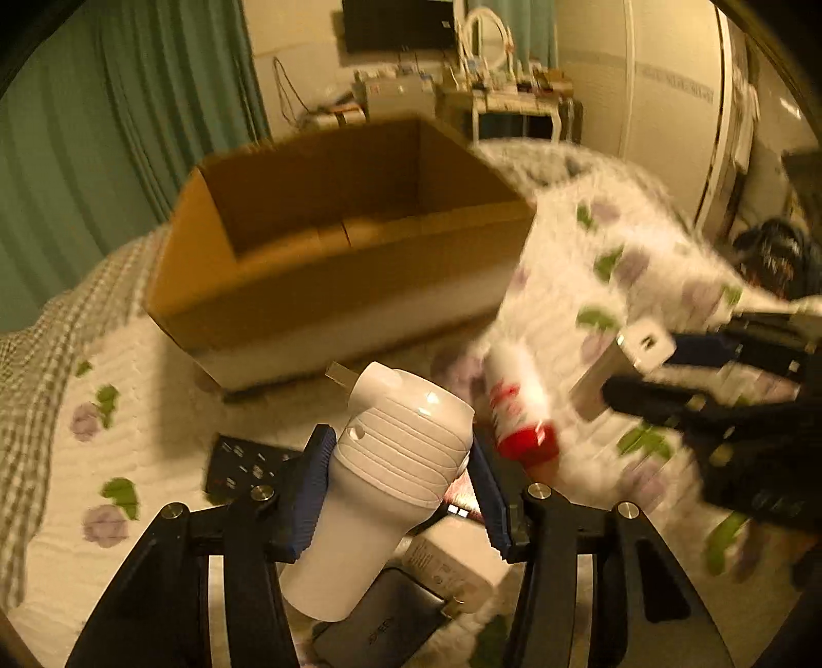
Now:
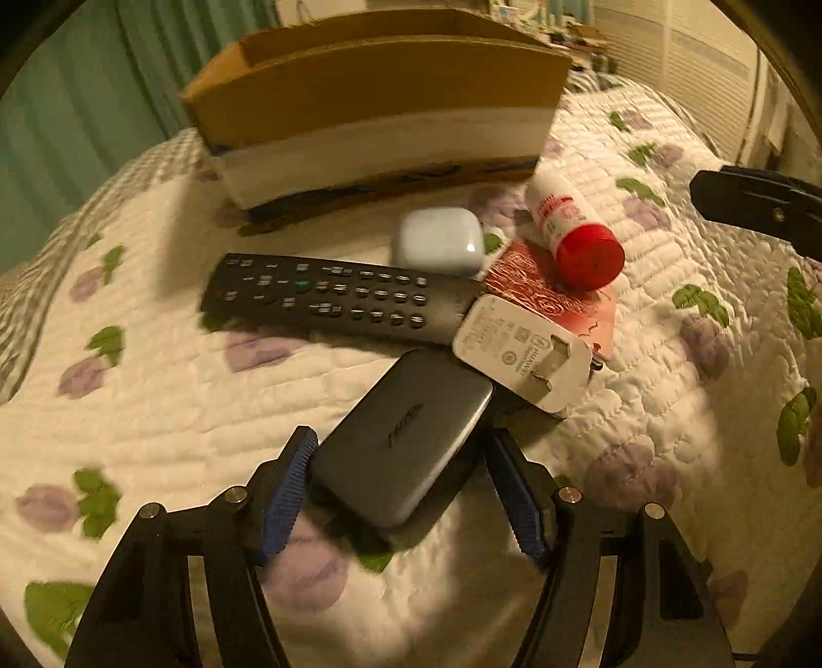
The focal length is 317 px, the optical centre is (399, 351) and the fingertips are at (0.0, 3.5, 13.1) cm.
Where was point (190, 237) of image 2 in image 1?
[177, 399]
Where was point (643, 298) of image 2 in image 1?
[588, 451]
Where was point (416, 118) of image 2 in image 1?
[381, 305]
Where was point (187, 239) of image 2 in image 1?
[175, 401]
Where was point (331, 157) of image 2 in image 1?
[301, 351]
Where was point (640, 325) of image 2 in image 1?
[583, 478]
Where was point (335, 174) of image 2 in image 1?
[305, 362]
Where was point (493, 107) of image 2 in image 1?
[454, 278]
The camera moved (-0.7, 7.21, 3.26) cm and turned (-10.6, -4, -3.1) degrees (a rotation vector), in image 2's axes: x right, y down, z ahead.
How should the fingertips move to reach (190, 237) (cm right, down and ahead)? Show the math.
In image 1: (177, 399)
Lens distortion: too large to triangulate
Depth by eye: about 18.6 cm
Right of the camera: about -15.5 cm
Down from the camera: about -8.5 cm
Offset = (right, down, depth) - fingertips = (-15.5, -8.5, 18.6) - (0.0, 3.5, 13.1) = (-15.5, -12.0, 5.5) cm
Would the fingertips close on that exact spot? no
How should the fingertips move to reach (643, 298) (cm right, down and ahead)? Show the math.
In image 1: (588, 451)
Lens distortion: too large to triangulate
Depth by eye: about 14.5 cm
Right of the camera: about 14.6 cm
Down from the camera: about -3.2 cm
Offset = (right, down, depth) - fingertips = (14.6, -3.2, 14.5) - (0.0, 3.5, 13.1) = (14.6, -6.7, 1.4) cm
Would the fingertips close on that exact spot? no
